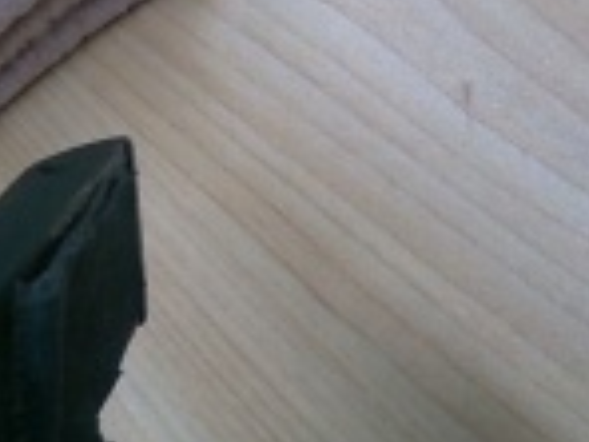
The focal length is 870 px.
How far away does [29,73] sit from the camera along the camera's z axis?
16.7 centimetres

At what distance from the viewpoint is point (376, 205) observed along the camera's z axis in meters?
0.159

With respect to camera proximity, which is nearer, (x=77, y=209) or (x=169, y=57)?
(x=77, y=209)

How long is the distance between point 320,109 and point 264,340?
0.146ft

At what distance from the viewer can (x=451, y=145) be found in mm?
161

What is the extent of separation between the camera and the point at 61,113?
17.0 cm

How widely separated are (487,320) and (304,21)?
0.068m

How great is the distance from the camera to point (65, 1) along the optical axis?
160 mm

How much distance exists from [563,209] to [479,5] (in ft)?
0.146

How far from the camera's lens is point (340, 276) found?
0.513 feet

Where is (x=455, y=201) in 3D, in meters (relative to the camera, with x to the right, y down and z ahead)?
(0.030, -0.004, 0.158)

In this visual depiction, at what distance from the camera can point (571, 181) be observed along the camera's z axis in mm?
157

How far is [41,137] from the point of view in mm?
169

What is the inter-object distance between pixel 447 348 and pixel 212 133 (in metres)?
0.059

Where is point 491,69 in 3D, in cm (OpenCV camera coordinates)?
(3.9, -3.0, 16.4)

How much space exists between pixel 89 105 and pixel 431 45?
68 millimetres

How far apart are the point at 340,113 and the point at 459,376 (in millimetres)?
53

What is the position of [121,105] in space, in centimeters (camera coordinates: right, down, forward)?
(-3.3, -2.3, 16.9)

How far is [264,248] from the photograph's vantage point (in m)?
0.159
